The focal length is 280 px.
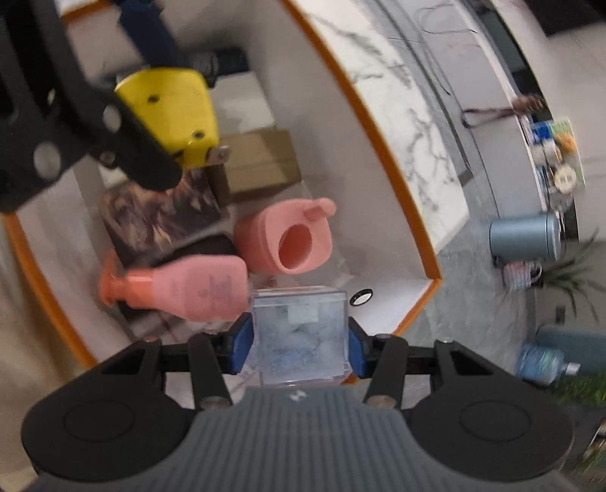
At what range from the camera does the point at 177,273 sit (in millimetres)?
166

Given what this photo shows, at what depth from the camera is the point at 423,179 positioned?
0.376 metres

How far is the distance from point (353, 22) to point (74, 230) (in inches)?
18.54

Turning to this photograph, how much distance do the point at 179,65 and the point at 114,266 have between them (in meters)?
0.145

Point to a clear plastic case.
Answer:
(301, 333)

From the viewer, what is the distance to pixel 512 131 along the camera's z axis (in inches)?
41.73

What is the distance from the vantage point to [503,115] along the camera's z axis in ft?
3.447

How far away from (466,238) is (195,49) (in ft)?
4.323

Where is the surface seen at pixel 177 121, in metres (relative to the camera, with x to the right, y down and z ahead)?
(-0.049, -0.054, 0.098)

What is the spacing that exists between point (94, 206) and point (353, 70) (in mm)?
350

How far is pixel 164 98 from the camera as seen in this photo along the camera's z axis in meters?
0.097

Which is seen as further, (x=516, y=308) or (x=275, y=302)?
(x=516, y=308)

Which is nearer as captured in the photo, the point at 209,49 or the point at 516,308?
the point at 209,49

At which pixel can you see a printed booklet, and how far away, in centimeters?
[159,216], 19.1 centimeters

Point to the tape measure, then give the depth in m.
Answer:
(171, 110), 0.097 m

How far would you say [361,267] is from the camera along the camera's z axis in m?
0.275

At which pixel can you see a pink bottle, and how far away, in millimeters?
(189, 288), 166 millimeters

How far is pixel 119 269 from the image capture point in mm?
182

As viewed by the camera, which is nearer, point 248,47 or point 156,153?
point 156,153

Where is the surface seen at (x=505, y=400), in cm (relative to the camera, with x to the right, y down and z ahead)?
(5.0, 3.5, 4.8)

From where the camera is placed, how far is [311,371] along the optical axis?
12.0 centimetres
